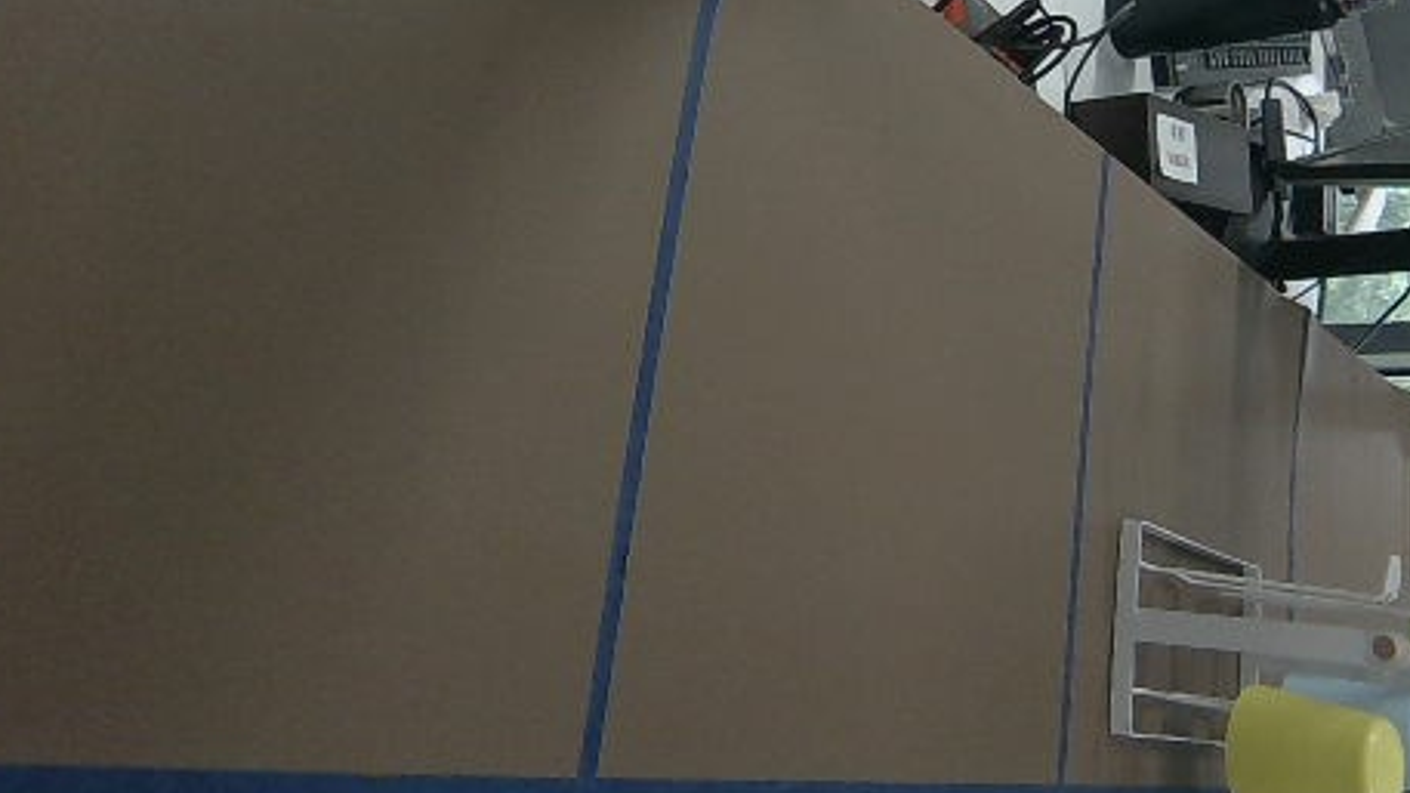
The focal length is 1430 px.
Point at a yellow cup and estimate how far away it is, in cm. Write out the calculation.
Position in the image: (1309, 757)
Opposite edges: (1225, 747), (1400, 765)
Size in the image = √((1400 - 1225)² + (765 - 747)²) = 176 px
True size ≈ 9.7 cm
Depth = focal length × true size / size in the image = 1430 × 9.7 / 176 = 78.8 cm
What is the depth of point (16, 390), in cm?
37.5
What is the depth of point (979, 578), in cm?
77.3
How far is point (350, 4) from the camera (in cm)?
47.1
